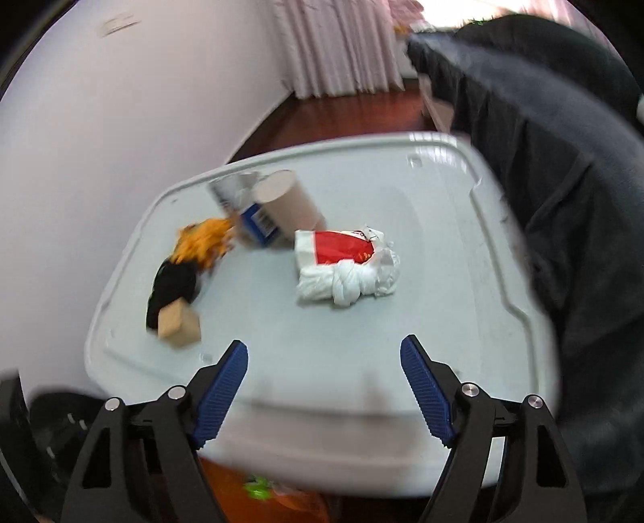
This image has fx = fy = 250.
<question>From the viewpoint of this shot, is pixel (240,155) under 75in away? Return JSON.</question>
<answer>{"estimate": true}</answer>
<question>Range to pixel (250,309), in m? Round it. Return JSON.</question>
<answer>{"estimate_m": 0.24}</answer>
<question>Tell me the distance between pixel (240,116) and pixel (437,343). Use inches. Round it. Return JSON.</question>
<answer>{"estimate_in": 54}</answer>
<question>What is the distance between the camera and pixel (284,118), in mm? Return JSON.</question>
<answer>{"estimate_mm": 1434}</answer>
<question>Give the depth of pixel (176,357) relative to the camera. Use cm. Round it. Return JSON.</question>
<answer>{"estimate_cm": 23}</answer>
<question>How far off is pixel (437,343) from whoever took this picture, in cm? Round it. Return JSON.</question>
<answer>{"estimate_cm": 18}</answer>
